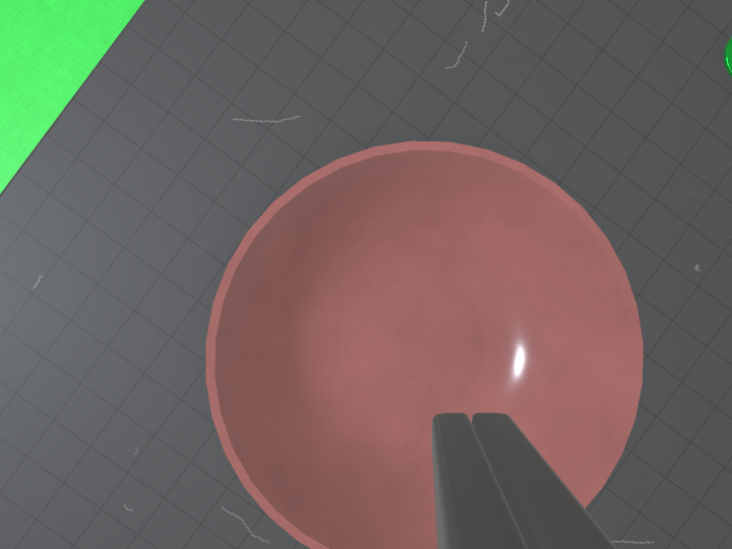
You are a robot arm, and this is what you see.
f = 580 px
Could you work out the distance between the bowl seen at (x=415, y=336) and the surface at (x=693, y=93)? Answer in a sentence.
As the crow flies, the bowl seen at (x=415, y=336) to the surface at (x=693, y=93) is 153 millimetres.
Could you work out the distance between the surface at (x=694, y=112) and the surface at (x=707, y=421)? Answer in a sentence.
As the crow flies, the surface at (x=694, y=112) to the surface at (x=707, y=421) is 128 millimetres.
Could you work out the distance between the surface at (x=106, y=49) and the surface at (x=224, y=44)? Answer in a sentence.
As the crow flies, the surface at (x=106, y=49) to the surface at (x=224, y=44) is 987 millimetres.
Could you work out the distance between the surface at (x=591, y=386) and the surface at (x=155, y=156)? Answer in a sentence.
As the crow flies, the surface at (x=591, y=386) to the surface at (x=155, y=156) is 188 millimetres.
